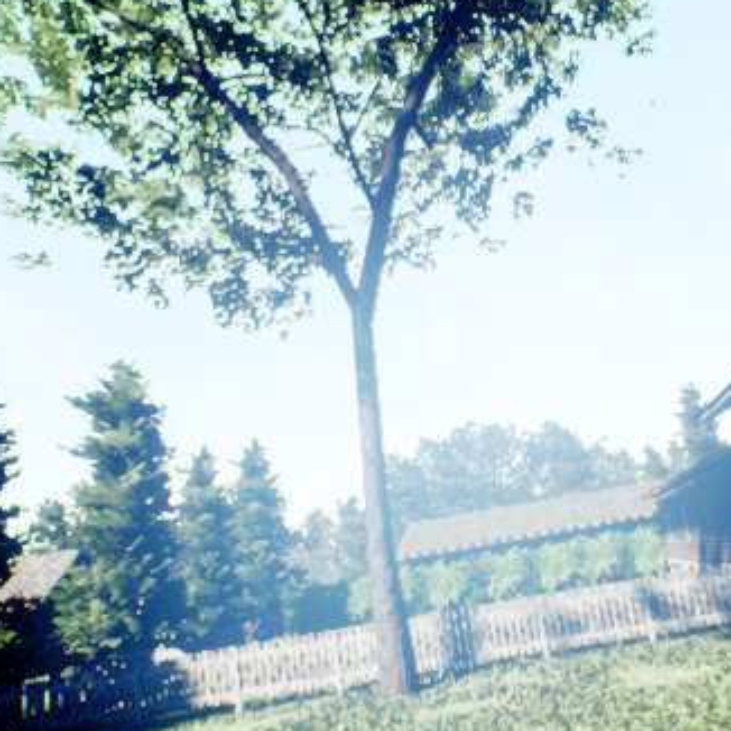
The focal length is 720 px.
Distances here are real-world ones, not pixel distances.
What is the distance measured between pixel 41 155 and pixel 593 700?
16454 mm

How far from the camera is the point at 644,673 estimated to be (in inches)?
473

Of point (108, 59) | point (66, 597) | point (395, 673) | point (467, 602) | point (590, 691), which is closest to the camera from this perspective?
point (590, 691)

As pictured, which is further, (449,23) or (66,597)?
(66,597)

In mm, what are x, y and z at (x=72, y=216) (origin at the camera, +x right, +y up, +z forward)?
(-6709, 3470, 18797)

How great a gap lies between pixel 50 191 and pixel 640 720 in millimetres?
16506

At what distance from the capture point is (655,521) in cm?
4201

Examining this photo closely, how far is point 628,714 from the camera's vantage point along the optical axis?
9.17m

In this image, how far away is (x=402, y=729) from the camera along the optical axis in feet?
36.2

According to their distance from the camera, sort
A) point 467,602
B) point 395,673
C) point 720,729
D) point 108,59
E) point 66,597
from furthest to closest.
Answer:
point 467,602
point 66,597
point 108,59
point 395,673
point 720,729

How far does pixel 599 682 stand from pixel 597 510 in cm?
3430

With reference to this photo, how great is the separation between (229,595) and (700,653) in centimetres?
3107

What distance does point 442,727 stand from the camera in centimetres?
1073

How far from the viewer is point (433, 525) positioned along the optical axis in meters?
49.2

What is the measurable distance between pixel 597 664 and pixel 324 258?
431 inches

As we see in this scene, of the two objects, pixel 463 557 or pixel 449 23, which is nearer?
pixel 449 23

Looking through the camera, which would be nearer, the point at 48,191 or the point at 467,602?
the point at 48,191

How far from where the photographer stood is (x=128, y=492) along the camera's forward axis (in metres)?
32.7

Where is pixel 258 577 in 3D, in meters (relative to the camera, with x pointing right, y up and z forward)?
(-6.20, -13.25, 45.67)

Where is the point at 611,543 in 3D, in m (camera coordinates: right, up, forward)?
(14.36, -10.44, 39.44)

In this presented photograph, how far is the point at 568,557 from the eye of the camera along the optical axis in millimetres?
39822

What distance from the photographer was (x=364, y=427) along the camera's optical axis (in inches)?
645

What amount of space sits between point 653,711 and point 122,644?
89.6 ft
